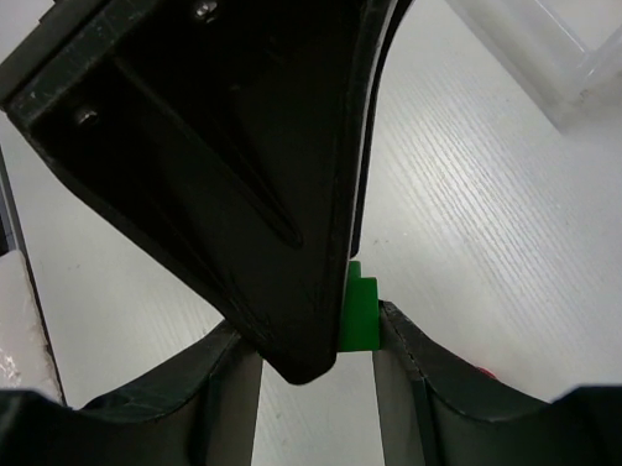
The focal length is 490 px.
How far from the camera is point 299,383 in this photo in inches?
4.51

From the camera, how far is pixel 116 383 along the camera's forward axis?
358 mm

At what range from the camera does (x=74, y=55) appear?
3.11 inches

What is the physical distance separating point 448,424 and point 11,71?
0.286 ft

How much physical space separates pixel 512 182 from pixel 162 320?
0.882ft

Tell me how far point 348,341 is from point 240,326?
0.030 meters

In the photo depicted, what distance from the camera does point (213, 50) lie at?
86 mm

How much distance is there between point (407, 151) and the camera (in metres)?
0.355

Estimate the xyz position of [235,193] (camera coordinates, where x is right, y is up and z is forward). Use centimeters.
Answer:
(-1.5, 0.8, 9.5)

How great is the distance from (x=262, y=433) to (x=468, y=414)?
11.15 inches

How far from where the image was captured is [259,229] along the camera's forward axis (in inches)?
3.89

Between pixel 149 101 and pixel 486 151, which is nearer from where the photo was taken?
pixel 149 101

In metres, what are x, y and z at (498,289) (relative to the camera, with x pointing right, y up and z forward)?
(0.120, -0.036, 0.308)

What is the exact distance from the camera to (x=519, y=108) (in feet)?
1.123

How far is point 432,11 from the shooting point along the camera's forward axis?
38.7 centimetres

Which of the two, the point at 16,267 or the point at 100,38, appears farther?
the point at 16,267

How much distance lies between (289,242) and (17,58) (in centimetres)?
5.7

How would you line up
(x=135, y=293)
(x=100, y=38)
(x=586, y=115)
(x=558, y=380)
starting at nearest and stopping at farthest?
(x=100, y=38)
(x=558, y=380)
(x=586, y=115)
(x=135, y=293)

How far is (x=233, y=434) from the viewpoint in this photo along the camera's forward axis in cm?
9.6

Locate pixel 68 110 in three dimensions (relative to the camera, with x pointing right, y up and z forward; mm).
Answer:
(-41, 21, 83)

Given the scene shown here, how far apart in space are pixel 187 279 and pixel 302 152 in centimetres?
3.6

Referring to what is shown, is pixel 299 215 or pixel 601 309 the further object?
pixel 601 309

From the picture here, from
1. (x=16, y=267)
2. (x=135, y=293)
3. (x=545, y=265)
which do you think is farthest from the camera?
(x=16, y=267)
